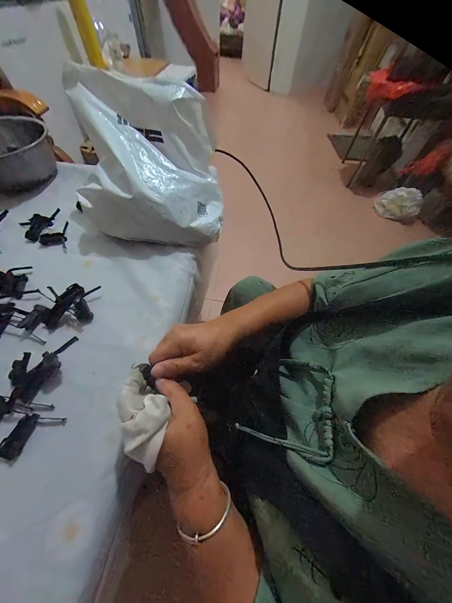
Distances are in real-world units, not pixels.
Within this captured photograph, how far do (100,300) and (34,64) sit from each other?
5.459 feet

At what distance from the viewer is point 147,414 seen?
0.621 feet

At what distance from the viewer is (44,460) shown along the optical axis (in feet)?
0.822

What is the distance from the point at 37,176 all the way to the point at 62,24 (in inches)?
54.65

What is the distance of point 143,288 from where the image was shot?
386 millimetres

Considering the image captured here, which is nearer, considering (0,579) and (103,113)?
(0,579)

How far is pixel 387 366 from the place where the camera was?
0.585 feet

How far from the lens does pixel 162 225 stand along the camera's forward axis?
408 millimetres

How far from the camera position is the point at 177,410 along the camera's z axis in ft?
0.723

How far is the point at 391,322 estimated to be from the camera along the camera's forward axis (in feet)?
0.635

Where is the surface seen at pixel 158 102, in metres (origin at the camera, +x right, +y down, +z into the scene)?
(-0.126, -0.373, 0.380)

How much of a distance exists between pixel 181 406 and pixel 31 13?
1.973 m

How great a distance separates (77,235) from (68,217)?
0.060 metres

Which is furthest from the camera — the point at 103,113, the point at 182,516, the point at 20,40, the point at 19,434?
the point at 20,40

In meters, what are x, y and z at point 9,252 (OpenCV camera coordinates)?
(-0.445, -0.101, 0.416)

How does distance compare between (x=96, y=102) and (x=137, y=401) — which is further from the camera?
(x=96, y=102)

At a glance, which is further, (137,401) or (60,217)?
(60,217)

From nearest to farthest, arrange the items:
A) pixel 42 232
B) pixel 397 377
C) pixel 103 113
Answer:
1. pixel 397 377
2. pixel 103 113
3. pixel 42 232

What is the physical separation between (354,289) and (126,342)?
0.342 m

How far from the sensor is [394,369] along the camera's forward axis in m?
0.174

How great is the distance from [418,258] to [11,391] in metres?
0.526

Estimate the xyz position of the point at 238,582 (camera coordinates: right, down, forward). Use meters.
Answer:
(0.012, 0.263, 0.190)

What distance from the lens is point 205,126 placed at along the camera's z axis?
1.515ft
